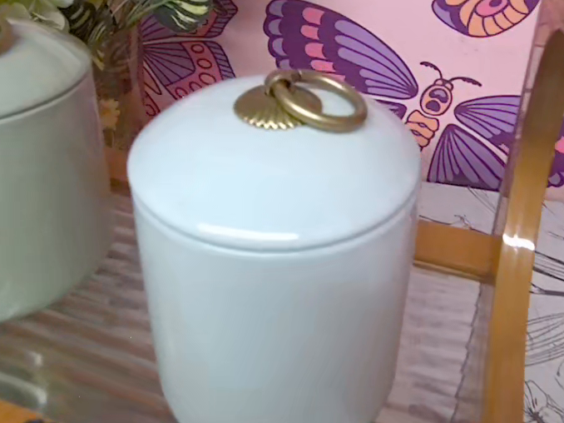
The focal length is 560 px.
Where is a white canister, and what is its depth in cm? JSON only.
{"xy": [278, 266], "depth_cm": 12.2}
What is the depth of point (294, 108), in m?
0.133
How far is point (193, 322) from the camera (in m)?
0.139
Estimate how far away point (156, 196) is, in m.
0.132
